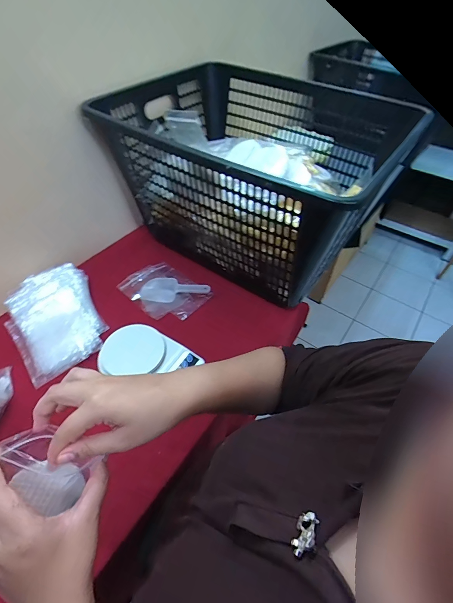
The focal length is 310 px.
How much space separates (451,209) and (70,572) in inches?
113.23

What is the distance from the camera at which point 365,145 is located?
78.2 cm

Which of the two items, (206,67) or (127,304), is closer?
(127,304)

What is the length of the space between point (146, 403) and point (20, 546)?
126 millimetres

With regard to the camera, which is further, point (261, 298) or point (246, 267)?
point (261, 298)

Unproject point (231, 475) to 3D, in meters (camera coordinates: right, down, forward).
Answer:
(0.004, 0.150, 0.268)

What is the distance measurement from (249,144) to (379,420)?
0.523m

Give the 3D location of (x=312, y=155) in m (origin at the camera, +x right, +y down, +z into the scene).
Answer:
(0.227, -0.387, 0.816)

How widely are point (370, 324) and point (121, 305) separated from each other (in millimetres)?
1594

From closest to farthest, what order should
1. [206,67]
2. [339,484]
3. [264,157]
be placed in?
[339,484]
[264,157]
[206,67]

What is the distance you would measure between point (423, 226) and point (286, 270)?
2.251 m

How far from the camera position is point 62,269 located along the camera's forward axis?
0.662 metres

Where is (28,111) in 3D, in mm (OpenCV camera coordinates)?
(-406, -389, 633)

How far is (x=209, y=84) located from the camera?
815 mm

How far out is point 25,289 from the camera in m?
0.623

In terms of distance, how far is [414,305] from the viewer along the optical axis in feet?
6.358

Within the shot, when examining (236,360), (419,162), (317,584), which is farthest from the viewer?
(419,162)

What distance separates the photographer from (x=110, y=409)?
0.265 m

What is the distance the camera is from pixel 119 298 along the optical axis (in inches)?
27.53

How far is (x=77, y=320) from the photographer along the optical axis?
1.995 feet

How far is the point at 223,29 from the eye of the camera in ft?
2.668

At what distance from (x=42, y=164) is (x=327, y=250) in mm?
653
